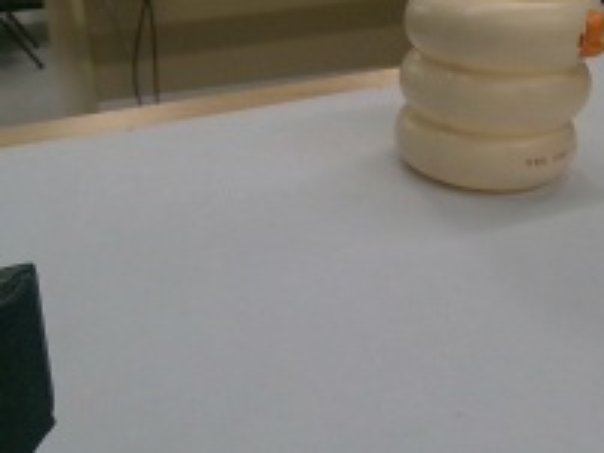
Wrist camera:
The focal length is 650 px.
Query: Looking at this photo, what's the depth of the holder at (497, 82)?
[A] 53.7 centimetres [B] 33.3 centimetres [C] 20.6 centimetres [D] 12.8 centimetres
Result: B
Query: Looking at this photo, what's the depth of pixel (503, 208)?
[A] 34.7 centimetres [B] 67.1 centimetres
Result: A
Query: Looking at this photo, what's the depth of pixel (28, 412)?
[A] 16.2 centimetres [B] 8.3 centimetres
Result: B
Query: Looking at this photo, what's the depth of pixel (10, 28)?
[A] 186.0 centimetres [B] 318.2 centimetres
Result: B
